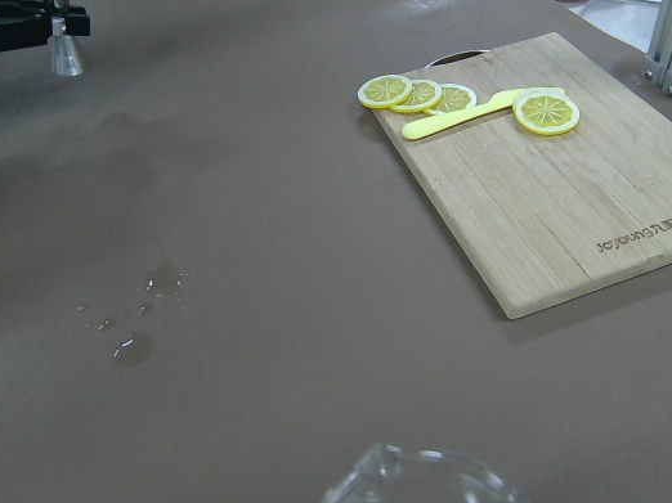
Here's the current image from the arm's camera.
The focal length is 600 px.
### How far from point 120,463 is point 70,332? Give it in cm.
12.8 centimetres.

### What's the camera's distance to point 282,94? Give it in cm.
67.2 centimetres.

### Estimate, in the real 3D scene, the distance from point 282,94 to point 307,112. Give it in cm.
5.0 centimetres.

